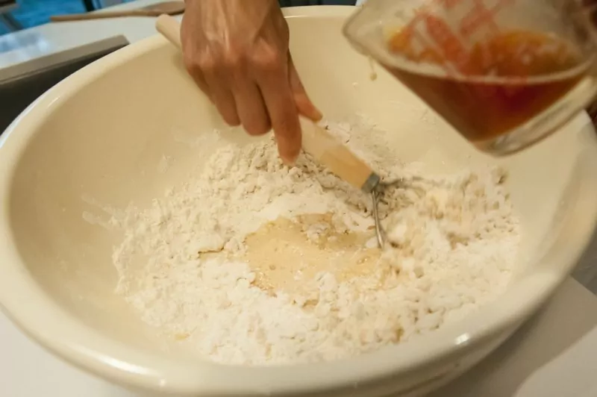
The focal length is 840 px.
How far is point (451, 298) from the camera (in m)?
0.928
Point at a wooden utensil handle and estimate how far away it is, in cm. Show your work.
Location: (97, 16)
Edge pixels: (50, 19), (145, 13)
Apparent size = sqrt((145 - 50)^2 + (19 - 13)^2) = 95 px
Physical size: about 17.0 cm
Depth = focal length * physical size / apparent size = 840 * 17.0 / 95 = 150.3 cm
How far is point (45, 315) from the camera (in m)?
0.815
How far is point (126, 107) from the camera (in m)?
1.152
